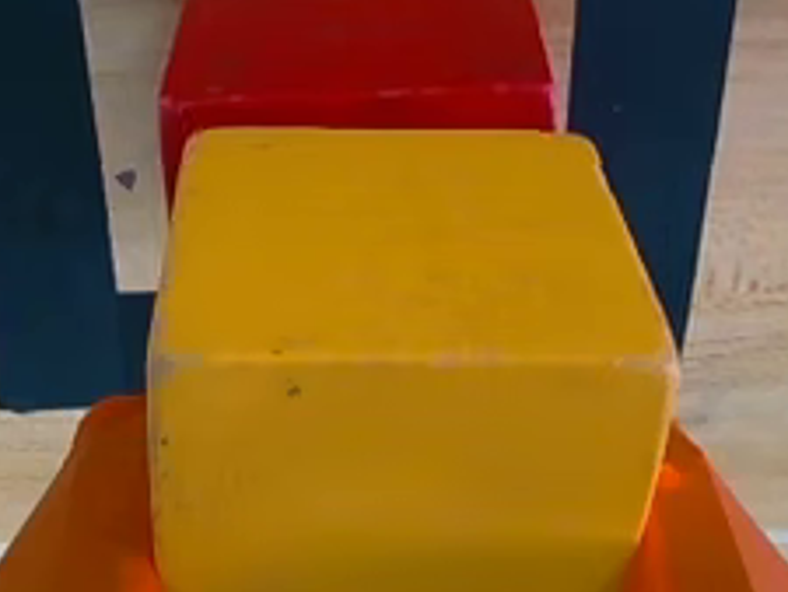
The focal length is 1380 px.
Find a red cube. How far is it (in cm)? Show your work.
Location: (351, 50)
Edges: (161, 81), (542, 25)
Apparent size = √((542 − 161)² + (81 − 25)²) = 385 px
Real size ≈ 4.1 cm
Depth = focal length × real size ÷ apparent size = 1380 × 4.1 ÷ 385 = 14.7 cm
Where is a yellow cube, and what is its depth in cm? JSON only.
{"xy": [404, 411], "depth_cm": 10.3}
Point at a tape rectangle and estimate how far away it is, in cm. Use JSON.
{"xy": [5, 19], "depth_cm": 17.3}
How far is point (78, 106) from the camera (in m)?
0.179
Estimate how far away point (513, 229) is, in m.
0.114
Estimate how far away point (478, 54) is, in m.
0.141
